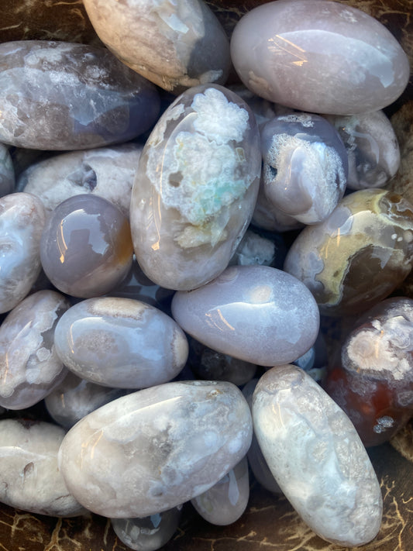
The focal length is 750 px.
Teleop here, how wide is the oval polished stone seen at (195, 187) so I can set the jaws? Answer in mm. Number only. 26
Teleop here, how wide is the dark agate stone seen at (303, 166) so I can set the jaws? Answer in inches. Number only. 0.8
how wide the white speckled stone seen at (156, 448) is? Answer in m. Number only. 0.026
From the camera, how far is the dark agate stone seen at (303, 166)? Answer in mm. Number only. 170
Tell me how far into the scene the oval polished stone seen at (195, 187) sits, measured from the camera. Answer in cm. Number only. 16.0
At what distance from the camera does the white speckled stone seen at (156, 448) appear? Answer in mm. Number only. 159
